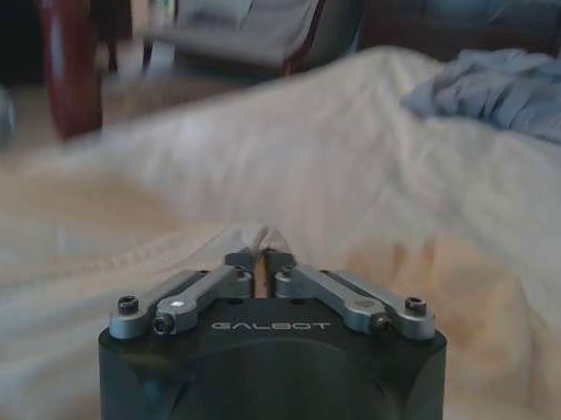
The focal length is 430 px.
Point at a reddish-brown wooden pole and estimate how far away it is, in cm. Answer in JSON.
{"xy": [68, 33], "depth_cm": 74.4}
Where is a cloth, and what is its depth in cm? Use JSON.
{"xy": [537, 95], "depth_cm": 80.0}
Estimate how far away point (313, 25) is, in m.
2.877
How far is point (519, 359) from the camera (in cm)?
24.9
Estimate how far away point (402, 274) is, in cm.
34.4
